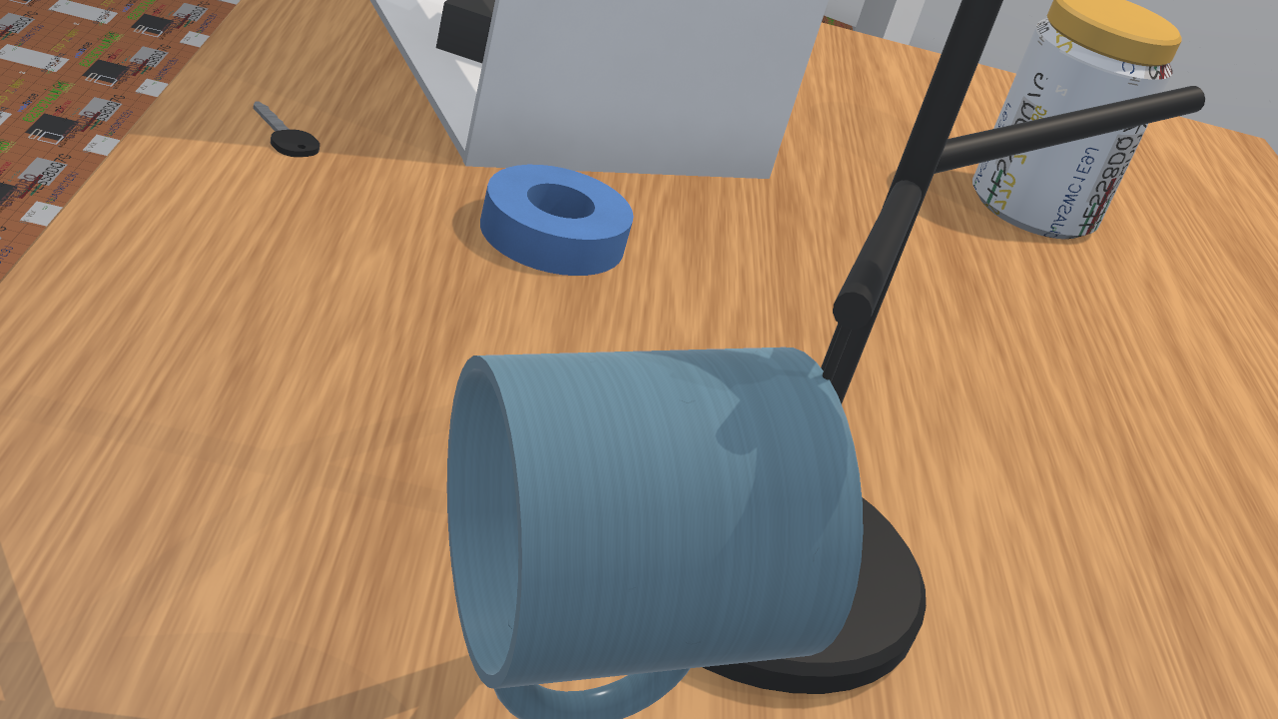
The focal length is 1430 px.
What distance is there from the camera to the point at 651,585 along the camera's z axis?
0.997 ft

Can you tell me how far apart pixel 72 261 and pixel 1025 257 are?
0.487 meters

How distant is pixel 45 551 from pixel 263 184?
253mm

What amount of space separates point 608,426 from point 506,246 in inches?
13.59

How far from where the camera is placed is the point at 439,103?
0.747 m

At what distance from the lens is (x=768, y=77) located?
0.743m

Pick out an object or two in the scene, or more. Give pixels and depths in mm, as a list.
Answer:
- mug (646,519): 301 mm

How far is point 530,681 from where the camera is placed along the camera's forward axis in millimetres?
316

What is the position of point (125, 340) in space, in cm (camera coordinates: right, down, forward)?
(-18.8, -0.7, 52.4)

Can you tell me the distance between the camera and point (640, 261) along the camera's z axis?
67.0 cm

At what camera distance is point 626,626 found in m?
0.307

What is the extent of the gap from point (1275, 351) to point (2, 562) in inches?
24.77

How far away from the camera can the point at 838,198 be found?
78.5 cm

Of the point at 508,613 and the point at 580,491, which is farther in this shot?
the point at 508,613

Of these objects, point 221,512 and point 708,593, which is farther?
point 221,512

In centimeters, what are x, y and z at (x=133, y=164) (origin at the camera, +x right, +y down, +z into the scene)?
(-22.2, -8.6, 62.9)

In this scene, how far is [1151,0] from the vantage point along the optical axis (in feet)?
11.602

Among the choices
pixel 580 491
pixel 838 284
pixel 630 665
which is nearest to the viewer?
pixel 580 491
